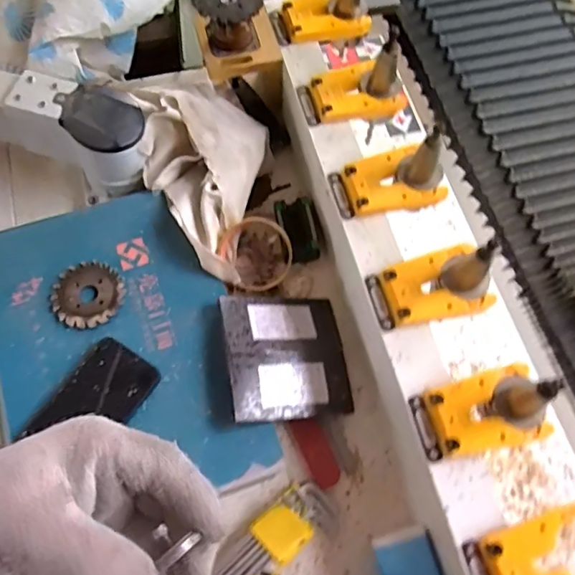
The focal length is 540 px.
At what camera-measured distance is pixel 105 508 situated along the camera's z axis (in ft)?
0.914

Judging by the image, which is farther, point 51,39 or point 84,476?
point 51,39

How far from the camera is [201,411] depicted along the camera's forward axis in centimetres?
54.8

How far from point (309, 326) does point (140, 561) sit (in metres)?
0.377

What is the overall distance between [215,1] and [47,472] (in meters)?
0.553

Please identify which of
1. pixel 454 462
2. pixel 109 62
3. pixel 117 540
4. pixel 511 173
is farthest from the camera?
pixel 511 173

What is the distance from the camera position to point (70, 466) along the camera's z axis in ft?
0.882

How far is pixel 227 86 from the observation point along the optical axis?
0.745 meters

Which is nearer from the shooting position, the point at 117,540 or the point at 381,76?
the point at 117,540

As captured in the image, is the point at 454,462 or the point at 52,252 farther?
the point at 52,252

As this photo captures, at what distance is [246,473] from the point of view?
0.524 metres

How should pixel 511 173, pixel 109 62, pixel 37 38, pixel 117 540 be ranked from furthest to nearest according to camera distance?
pixel 511 173 > pixel 109 62 > pixel 37 38 > pixel 117 540

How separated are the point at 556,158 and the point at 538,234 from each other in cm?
16.0

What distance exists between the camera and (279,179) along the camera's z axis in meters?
0.707

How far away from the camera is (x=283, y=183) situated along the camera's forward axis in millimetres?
707

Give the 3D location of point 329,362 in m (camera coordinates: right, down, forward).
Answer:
(0.046, 0.081, 0.590)

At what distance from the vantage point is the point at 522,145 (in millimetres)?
937

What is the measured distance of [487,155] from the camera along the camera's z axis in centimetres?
93.8

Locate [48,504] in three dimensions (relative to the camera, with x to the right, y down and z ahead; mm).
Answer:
(-110, 100, 251)

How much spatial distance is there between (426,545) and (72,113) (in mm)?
564

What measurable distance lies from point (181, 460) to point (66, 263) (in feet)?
1.299

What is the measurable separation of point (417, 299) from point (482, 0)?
0.854m

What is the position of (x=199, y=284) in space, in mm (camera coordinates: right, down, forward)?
(-97, -3, 600)
